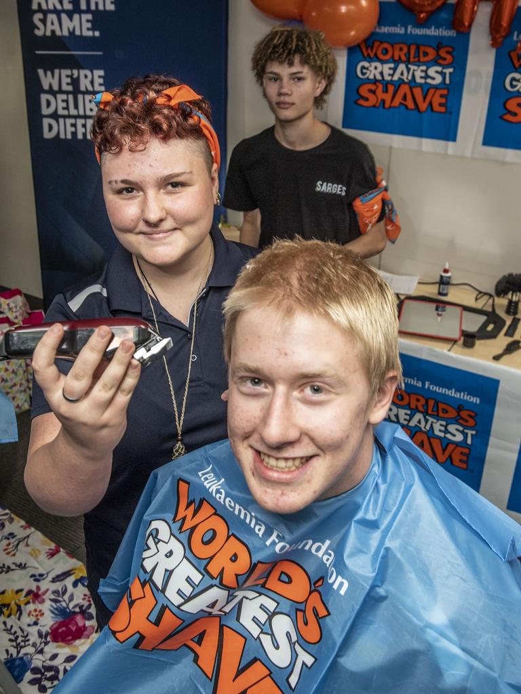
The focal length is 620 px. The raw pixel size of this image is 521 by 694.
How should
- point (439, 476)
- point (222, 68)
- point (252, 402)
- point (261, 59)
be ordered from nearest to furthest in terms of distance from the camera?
1. point (252, 402)
2. point (439, 476)
3. point (261, 59)
4. point (222, 68)

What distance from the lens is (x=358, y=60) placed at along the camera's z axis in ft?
10.3

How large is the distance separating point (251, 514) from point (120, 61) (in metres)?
2.93

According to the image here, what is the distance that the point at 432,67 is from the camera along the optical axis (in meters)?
2.95

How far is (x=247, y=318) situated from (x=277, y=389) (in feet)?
0.46

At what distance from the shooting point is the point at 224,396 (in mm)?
1257

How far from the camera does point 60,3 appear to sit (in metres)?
3.30

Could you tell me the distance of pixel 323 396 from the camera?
1030 millimetres

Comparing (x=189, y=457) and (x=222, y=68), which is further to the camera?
(x=222, y=68)

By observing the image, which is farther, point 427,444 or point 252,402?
point 427,444

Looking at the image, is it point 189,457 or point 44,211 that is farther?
point 44,211

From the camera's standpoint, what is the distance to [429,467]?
134cm

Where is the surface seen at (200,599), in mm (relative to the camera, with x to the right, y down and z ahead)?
(-124, 521, 1277)

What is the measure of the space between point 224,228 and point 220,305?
2462 mm

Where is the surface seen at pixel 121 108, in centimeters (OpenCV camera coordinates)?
(-29, -49, 127)

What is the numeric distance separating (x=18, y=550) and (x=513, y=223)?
9.16 feet

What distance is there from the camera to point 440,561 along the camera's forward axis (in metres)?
1.15

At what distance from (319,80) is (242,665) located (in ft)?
8.02

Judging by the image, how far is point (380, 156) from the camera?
3.29 m

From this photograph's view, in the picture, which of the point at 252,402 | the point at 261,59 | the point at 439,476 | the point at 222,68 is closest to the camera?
the point at 252,402

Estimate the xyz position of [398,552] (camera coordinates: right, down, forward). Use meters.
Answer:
(0.26, 0.39, 1.18)

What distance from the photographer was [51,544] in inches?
111

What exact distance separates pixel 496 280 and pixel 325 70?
1.35 m
